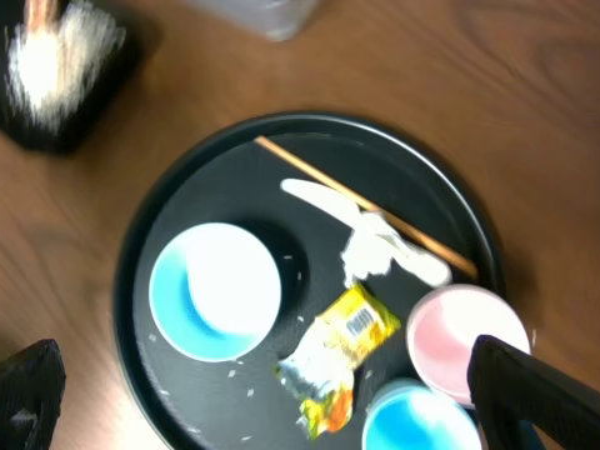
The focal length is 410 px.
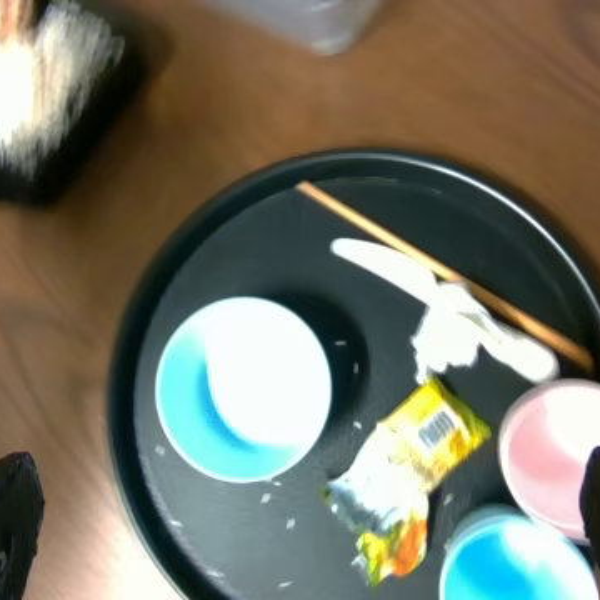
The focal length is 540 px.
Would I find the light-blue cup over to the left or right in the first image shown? right
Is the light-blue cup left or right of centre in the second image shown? right
